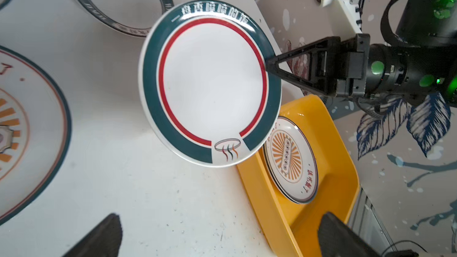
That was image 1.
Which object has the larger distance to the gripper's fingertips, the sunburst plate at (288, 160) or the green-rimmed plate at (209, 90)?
sunburst plate
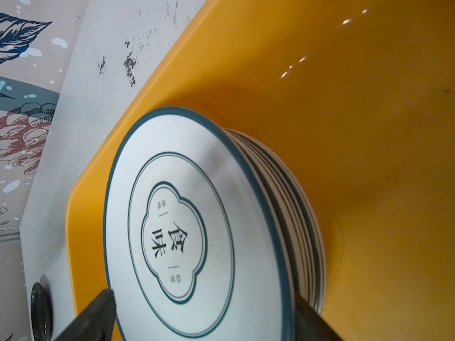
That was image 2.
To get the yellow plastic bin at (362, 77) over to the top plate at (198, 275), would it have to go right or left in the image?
left
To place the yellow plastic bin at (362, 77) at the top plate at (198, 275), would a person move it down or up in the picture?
down
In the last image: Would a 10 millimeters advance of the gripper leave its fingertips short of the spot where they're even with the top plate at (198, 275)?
Yes
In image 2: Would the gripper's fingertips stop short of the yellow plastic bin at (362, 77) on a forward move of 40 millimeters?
Yes
